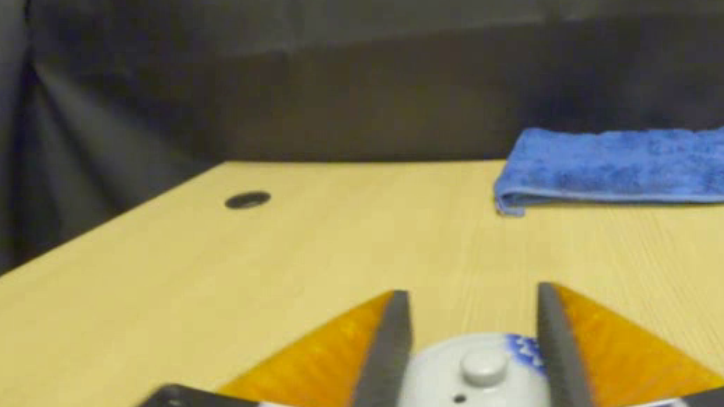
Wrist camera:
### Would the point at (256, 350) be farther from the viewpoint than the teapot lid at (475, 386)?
yep

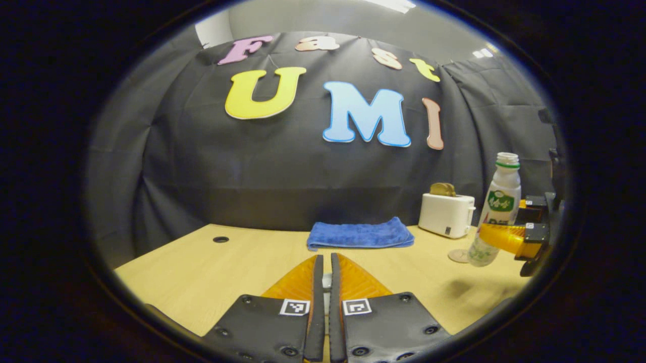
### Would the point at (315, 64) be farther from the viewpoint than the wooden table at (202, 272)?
yep

